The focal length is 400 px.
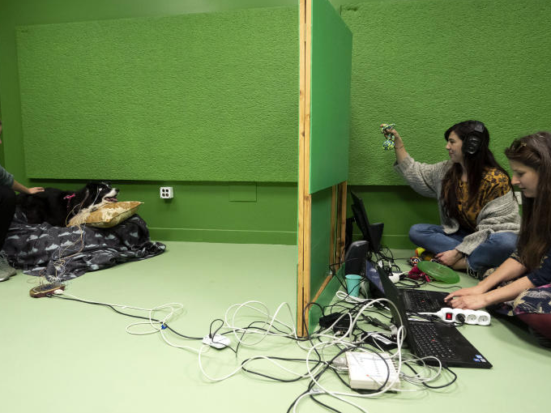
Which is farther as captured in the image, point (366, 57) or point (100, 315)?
point (366, 57)

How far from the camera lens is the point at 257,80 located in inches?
117

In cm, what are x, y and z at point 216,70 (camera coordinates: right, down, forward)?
(-45, -103, 297)

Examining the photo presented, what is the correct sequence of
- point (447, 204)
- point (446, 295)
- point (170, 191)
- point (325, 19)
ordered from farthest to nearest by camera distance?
point (170, 191) → point (447, 204) → point (446, 295) → point (325, 19)

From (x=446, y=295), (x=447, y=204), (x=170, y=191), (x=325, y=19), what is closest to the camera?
(x=325, y=19)

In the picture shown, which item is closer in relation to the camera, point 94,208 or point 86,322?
point 86,322

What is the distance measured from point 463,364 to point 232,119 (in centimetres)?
221

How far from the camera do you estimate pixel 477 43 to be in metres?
2.82

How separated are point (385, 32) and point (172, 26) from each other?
1.55 m

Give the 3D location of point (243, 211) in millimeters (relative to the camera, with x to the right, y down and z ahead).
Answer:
(-261, 41, 3157)

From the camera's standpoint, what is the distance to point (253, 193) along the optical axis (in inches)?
123

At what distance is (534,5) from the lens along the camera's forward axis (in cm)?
275

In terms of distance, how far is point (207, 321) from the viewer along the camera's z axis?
1.75 meters

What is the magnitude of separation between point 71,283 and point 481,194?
2475 millimetres

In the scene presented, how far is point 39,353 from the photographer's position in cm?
145

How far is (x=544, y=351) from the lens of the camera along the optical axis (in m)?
1.58

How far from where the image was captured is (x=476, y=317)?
1761 millimetres

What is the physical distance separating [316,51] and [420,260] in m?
1.71

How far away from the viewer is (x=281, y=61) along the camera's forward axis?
9.59ft

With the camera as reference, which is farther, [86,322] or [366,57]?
[366,57]

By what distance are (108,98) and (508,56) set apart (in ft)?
9.52

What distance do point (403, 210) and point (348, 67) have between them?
4.29 feet

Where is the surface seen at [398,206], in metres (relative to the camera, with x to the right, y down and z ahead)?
(0.91, 0.00, 3.09)
